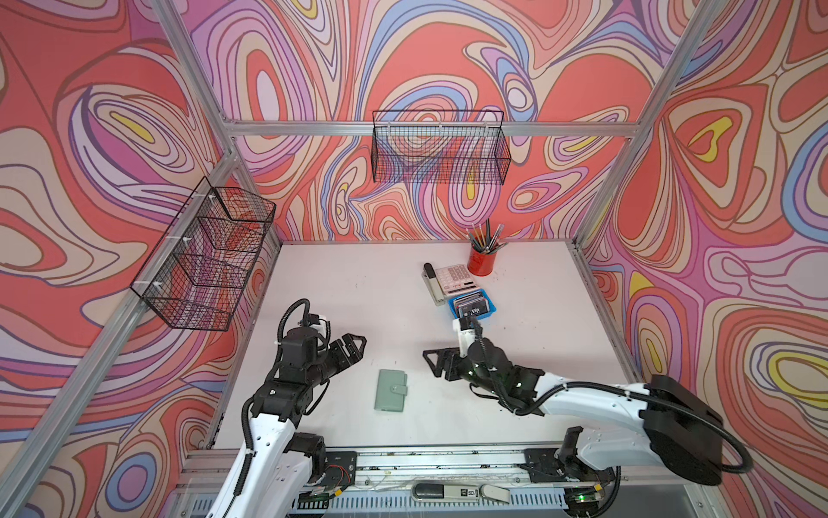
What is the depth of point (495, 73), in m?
0.852
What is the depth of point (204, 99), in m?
0.837
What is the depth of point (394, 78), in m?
0.857
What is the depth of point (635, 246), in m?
0.963
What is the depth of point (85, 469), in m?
0.529
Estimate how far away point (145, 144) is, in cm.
66.6
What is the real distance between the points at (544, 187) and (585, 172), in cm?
13.5
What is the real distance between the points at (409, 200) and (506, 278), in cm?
44.9
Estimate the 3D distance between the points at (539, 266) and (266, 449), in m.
1.020
